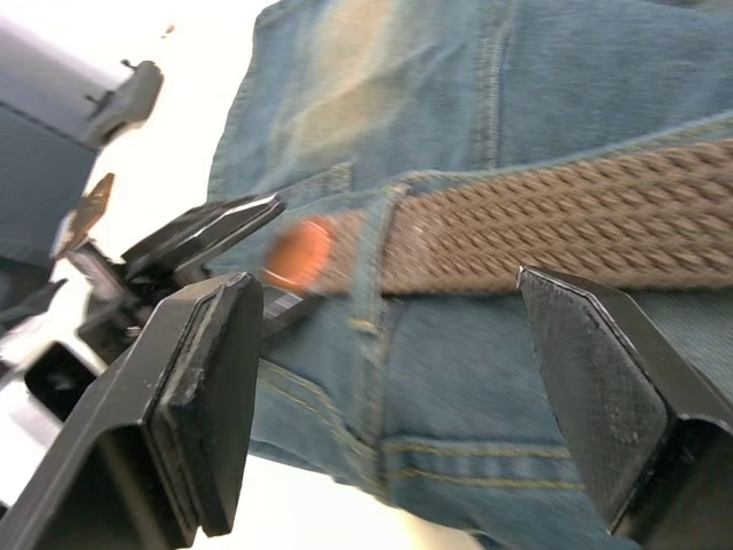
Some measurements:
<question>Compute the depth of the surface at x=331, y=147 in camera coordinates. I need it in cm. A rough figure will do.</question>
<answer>Around 28 cm</answer>
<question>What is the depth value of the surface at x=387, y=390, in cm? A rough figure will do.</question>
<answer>Around 17 cm</answer>
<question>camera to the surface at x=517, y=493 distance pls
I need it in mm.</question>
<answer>Around 130 mm</answer>
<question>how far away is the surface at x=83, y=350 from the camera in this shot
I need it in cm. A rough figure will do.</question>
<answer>Around 16 cm</answer>
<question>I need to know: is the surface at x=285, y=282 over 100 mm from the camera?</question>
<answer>Yes</answer>
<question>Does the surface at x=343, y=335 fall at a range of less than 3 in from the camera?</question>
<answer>No</answer>
